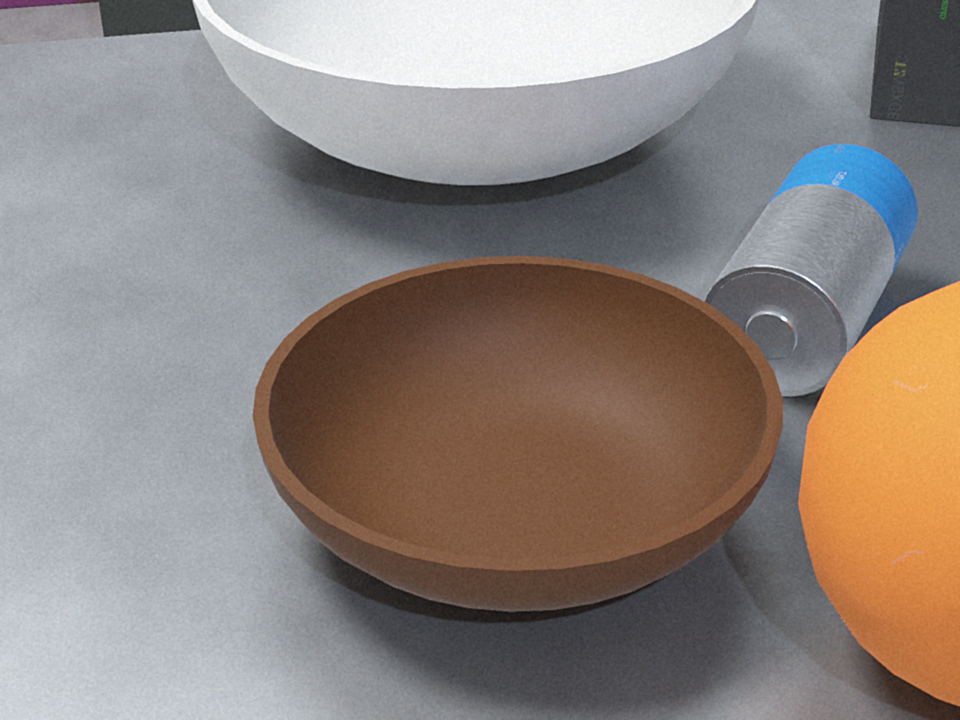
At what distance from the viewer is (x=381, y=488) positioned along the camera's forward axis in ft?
1.129

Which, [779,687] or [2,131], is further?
[2,131]

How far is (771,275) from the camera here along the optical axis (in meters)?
0.359

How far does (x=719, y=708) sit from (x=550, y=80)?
0.533ft

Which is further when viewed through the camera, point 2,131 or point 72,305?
point 2,131

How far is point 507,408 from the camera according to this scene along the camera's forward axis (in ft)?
1.199

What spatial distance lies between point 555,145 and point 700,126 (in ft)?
0.276

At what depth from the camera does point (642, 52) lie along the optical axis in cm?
49.6

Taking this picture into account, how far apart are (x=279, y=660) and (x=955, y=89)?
269 millimetres

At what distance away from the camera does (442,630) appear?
0.316 meters

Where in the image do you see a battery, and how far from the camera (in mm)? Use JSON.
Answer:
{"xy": [818, 262], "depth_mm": 361}

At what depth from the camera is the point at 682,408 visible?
354mm

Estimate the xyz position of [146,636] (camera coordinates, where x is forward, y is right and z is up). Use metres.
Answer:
(0.316, -0.062, -0.051)

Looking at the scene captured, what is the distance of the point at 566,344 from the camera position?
370 mm

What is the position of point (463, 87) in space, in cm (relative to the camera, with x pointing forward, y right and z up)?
(39.5, -0.4, 6.3)

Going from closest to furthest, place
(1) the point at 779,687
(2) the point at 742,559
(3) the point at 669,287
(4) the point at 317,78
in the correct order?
(1) the point at 779,687 → (2) the point at 742,559 → (3) the point at 669,287 → (4) the point at 317,78

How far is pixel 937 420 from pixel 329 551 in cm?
12.6

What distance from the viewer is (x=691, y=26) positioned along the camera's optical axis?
19.10 inches
